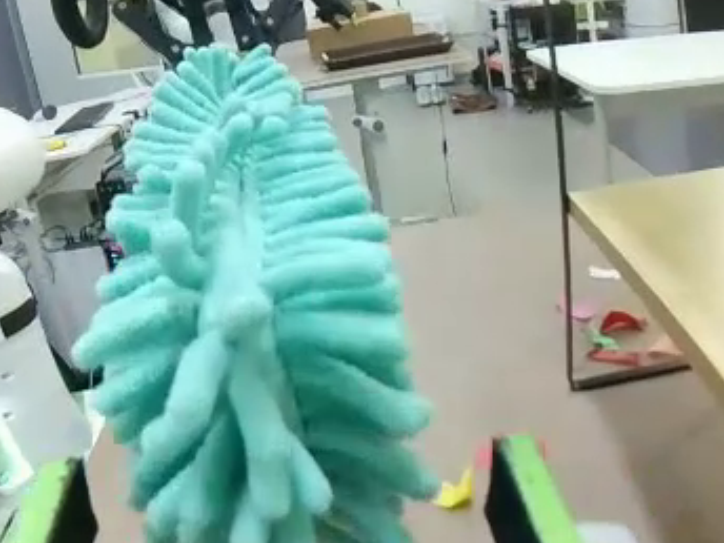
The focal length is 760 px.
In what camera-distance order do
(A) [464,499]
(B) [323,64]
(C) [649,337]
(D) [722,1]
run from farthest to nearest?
(D) [722,1], (B) [323,64], (C) [649,337], (A) [464,499]

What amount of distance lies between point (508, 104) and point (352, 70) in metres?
3.348

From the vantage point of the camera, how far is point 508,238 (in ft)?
2.856

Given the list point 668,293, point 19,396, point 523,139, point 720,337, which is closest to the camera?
point 720,337

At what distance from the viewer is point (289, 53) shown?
8.576 feet

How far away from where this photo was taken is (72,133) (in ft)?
7.620

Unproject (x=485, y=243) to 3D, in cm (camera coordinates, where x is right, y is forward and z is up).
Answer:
(14.3, 87.4, 3.2)

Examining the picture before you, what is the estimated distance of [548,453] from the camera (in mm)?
518

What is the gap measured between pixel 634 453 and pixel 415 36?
193.6 centimetres

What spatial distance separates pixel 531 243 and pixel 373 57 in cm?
145.7

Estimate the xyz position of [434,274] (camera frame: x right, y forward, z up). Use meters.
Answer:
(0.079, 0.817, -0.004)

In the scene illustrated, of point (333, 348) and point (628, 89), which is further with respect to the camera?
point (628, 89)

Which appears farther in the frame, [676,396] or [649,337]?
[649,337]

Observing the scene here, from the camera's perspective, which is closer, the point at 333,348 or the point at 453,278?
the point at 333,348

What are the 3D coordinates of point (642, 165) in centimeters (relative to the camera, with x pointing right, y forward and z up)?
(131.4, 334.5, 47.7)

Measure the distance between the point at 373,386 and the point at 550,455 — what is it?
0.407m

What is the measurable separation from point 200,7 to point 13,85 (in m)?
5.877

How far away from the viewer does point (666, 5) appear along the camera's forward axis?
5.199 metres

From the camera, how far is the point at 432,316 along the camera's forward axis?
728 mm

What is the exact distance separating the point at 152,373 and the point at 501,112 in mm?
5073

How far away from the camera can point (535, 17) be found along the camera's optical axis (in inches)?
207.72

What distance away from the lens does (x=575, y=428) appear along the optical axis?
53.7 cm

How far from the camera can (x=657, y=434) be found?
515mm
